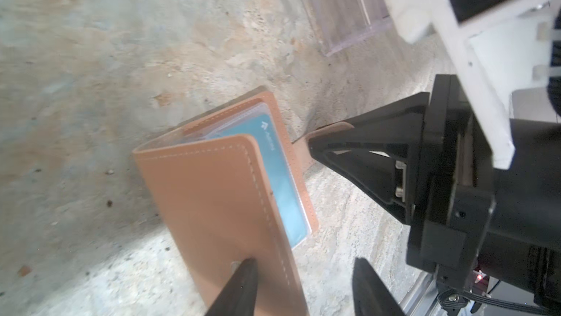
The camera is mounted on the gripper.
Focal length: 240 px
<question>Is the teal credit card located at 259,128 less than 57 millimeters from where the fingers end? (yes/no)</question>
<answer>No.</answer>
